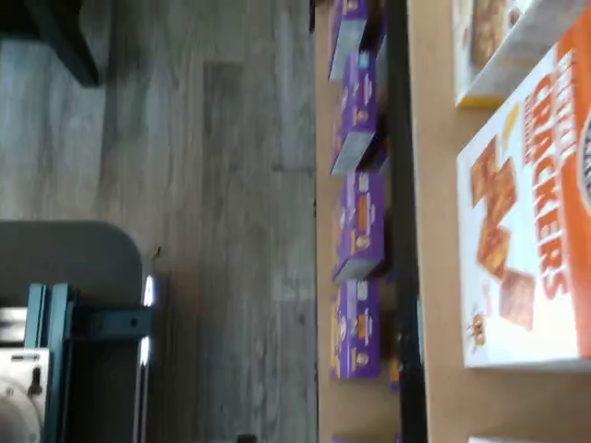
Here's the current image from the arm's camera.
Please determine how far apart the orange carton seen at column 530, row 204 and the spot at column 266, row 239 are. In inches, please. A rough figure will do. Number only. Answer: 34
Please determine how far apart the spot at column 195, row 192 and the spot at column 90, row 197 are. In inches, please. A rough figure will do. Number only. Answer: 8
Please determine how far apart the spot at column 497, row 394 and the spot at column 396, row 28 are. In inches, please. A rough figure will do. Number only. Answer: 11
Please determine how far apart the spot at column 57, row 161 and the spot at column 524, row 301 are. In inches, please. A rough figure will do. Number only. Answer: 41
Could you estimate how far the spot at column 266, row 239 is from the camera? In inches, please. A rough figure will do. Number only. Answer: 43
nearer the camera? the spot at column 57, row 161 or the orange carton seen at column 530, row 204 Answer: orange carton seen at column 530, row 204
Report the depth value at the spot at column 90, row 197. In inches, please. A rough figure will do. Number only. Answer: 43
